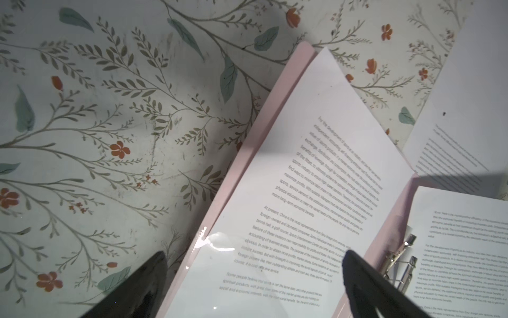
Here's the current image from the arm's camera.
From the printed page at x=327, y=176, is the gripper toward the right or left edge of the image?
Answer:
left
To get to the pale pink folder at x=389, y=237, what vertical direction in the photo does the printed page at x=327, y=176 need to move in?
Answer:
down
would sliding the pale pink folder at x=389, y=237 to the right take it further from the gripper?
Answer:
yes
